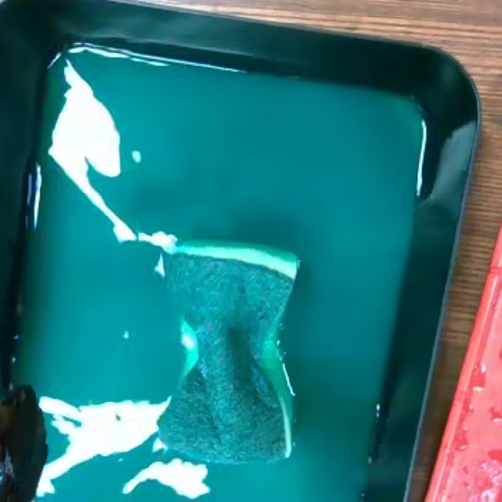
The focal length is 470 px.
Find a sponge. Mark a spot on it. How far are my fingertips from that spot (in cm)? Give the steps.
Where the fingertips would meet: pixel (273, 410), depth ≈ 9.5 cm
Sponge: pixel (226, 418), depth ≈ 19.0 cm
Forward = object depth - fingertip depth = 19.0 - 9.5 = 9.5 cm
Right of the fingertips ≈ -2.0 cm
Down from the fingertips ≈ 3.7 cm
Straight-line distance = sqrt(forward^2 + right^2 + down^2) = sqrt(9.5^2 + (-2.0)^2 + 3.7^2) = 10.4 cm
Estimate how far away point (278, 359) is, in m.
0.207
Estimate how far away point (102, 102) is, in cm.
20.6
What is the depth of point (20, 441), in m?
0.087
